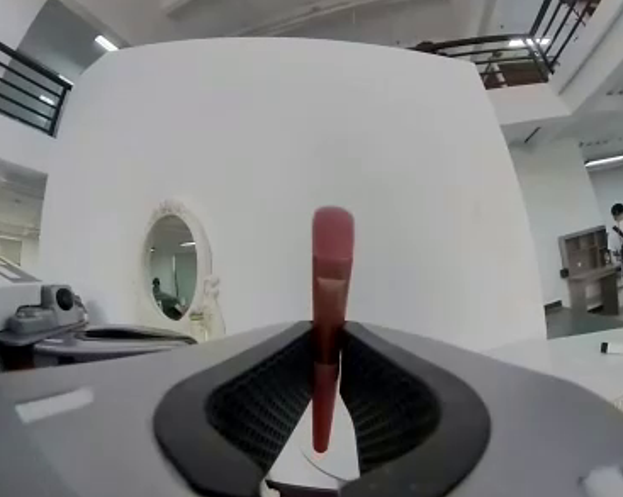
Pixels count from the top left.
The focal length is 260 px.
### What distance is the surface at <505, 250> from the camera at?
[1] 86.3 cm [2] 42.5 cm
1

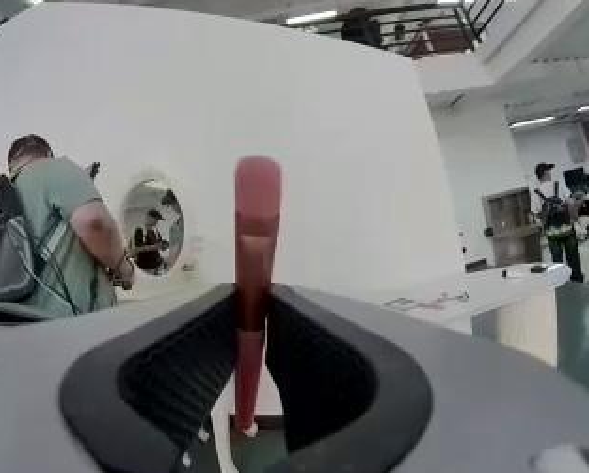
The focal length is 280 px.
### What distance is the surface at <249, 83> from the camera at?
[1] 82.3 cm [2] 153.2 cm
2

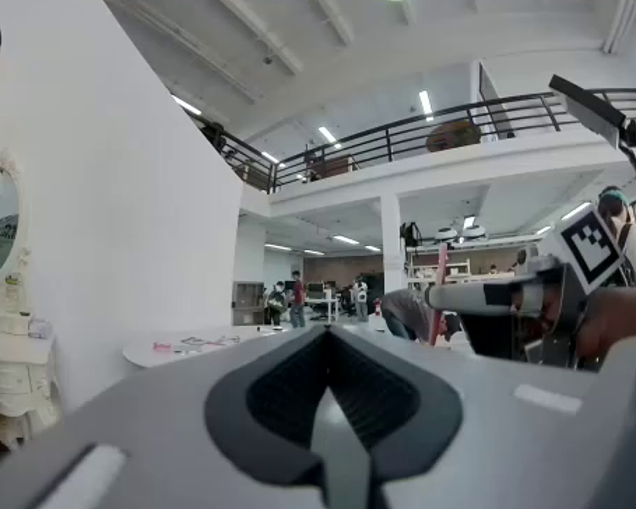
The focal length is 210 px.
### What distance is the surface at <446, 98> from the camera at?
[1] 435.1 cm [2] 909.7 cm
1

